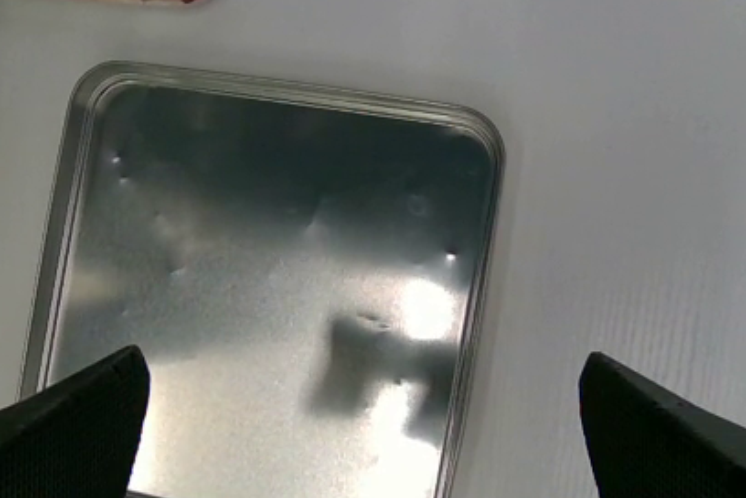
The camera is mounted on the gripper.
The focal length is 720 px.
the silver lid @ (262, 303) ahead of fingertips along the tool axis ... 104 millimeters.
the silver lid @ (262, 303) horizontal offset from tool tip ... 44 millimeters to the left.
